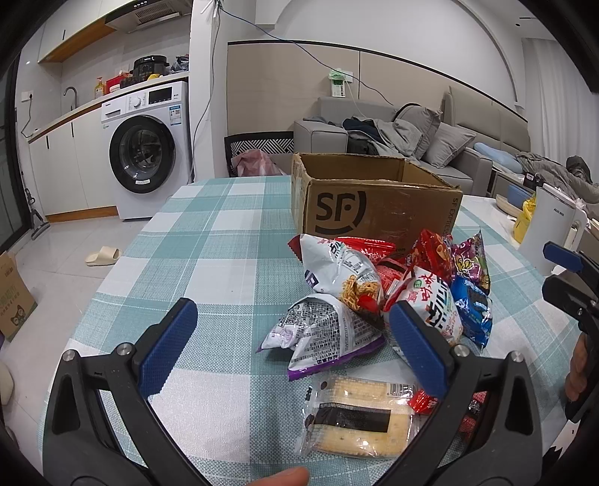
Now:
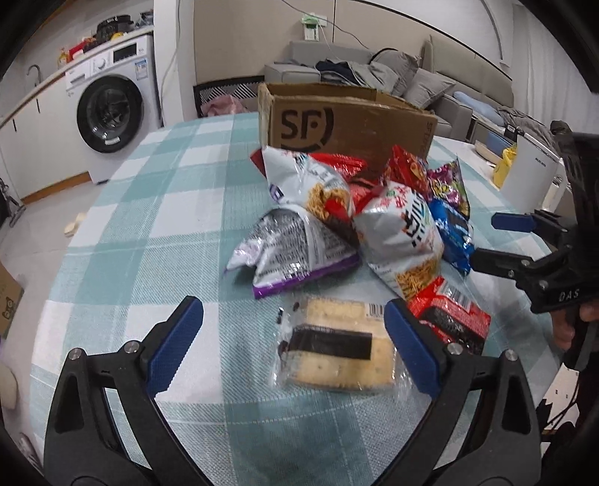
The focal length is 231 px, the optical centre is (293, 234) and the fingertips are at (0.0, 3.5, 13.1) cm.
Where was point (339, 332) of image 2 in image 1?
[361, 409]
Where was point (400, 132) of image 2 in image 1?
[428, 210]
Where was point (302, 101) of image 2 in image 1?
[338, 184]
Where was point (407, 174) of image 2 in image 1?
[433, 257]
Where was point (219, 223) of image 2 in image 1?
[253, 297]
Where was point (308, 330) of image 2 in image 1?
[334, 407]
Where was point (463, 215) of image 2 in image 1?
[483, 290]
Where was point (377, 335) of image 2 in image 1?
[395, 411]
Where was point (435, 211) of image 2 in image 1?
[457, 291]
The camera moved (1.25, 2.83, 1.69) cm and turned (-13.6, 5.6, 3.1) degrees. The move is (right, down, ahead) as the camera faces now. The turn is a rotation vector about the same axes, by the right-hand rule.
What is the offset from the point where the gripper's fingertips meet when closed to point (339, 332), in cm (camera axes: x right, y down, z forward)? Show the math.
In image 1: (361, 409)
Lens distortion: too large to triangulate
Depth ≈ 15.2 cm
Right of the camera ≈ 3.3 cm
Down from the camera ≈ 7.0 cm
Offset = (right, down, depth) − fingertips = (3.3, 7.0, 15.2) − (0.0, 3.5, 13.1) = (3.3, 3.5, 2.1) cm
Between the fingers? no
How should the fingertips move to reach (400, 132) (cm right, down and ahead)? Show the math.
In image 1: (428, 210)
Lens distortion: too large to triangulate
Depth ≈ 27.2 cm
Right of the camera ≈ 14.8 cm
Down from the camera ≈ -14.1 cm
Offset = (right, down, depth) − fingertips = (14.8, -14.1, 27.2) − (0.0, 3.5, 13.1) = (14.8, -17.6, 14.1) cm
Between the fingers? no
